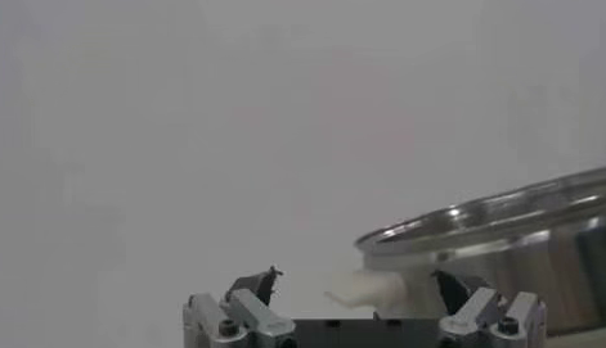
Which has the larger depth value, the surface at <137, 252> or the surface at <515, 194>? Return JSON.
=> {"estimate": "surface at <137, 252>"}
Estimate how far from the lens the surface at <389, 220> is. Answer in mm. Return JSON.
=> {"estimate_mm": 675}
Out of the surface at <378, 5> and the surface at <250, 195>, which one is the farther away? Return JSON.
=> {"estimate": "surface at <378, 5>"}
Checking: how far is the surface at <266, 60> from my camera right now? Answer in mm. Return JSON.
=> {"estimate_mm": 655}
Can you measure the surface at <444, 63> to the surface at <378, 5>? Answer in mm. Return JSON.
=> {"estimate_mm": 153}
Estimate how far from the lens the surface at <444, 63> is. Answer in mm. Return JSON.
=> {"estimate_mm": 741}
